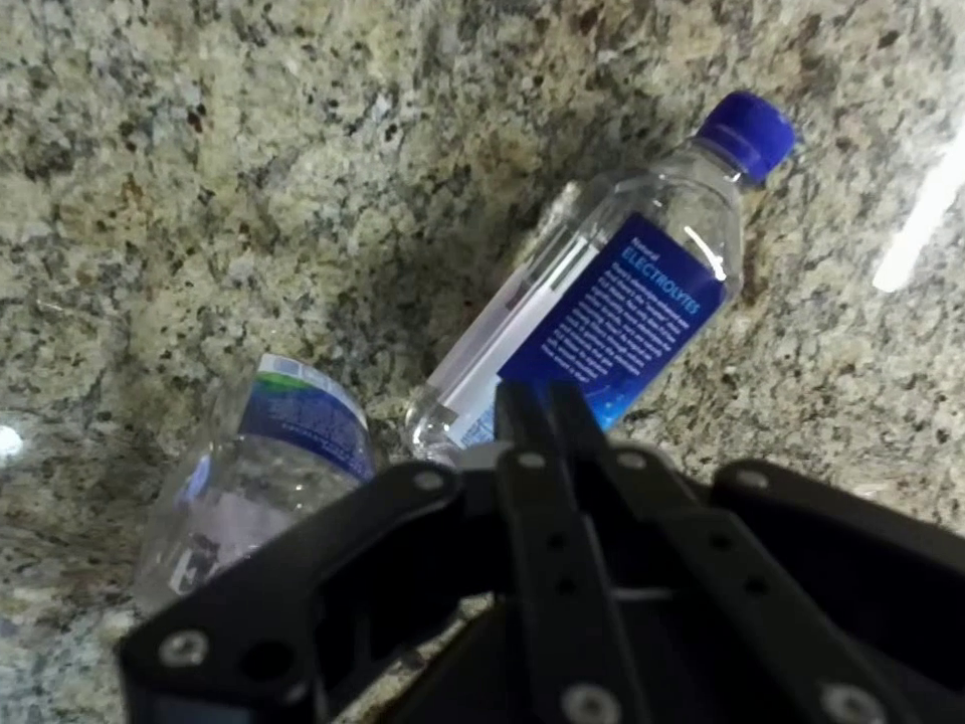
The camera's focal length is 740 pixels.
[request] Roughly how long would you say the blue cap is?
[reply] 30 mm
